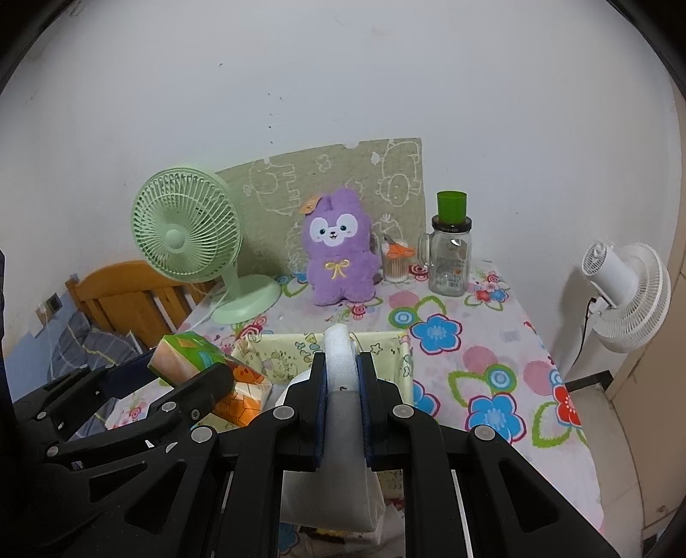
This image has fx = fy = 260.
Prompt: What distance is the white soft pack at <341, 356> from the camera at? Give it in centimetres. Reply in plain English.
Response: The camera sees the white soft pack at <341, 356> at a depth of 10.5 cm.

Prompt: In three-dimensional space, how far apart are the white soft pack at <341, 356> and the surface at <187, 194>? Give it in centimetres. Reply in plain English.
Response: The real-world distance between the white soft pack at <341, 356> and the surface at <187, 194> is approximately 37.1 cm.

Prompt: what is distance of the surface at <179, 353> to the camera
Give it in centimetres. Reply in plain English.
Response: The surface at <179, 353> sits 12.3 cm from the camera.

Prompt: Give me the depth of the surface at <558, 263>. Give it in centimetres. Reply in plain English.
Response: From the viewpoint of this photo, the surface at <558, 263> is 52.8 cm away.

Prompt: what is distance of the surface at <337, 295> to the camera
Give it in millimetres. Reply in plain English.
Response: The surface at <337, 295> is at a depth of 491 mm.

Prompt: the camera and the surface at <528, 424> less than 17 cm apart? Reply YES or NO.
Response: NO

